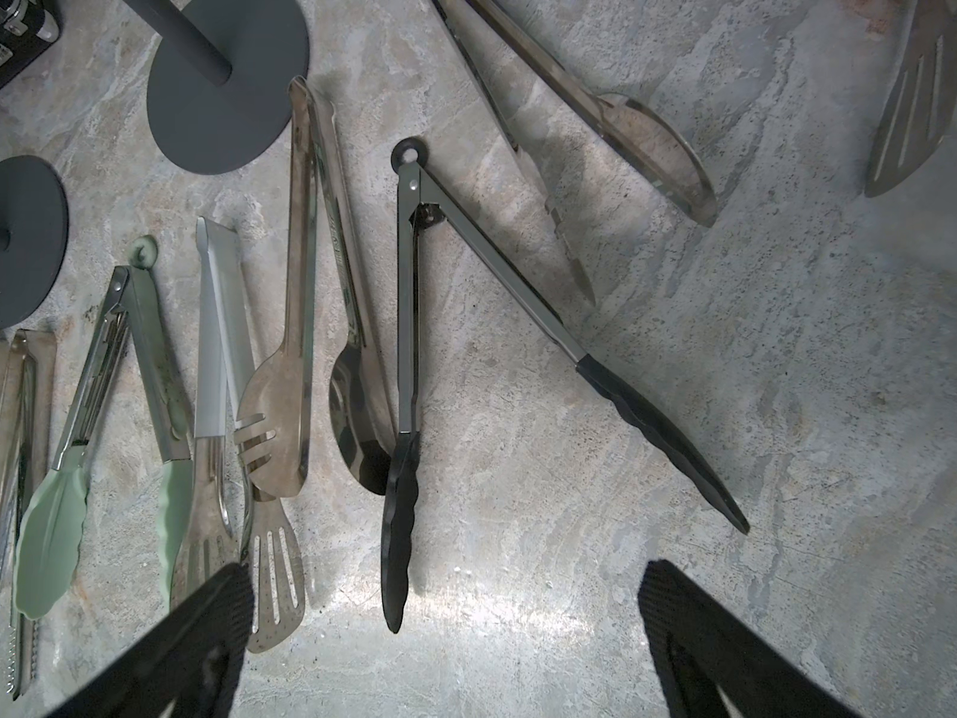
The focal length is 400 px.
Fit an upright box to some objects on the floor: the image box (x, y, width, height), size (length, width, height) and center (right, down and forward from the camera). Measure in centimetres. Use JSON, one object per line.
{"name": "metal serving tongs", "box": [381, 138, 368, 494], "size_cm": [24.3, 17.1, 2.9], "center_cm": [-0.1, -1.5, 21.7]}
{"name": "metal serving tongs", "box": [236, 77, 157, 420], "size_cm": [23.2, 8.4, 3.3], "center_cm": [-10.9, -4.2, 23.5]}

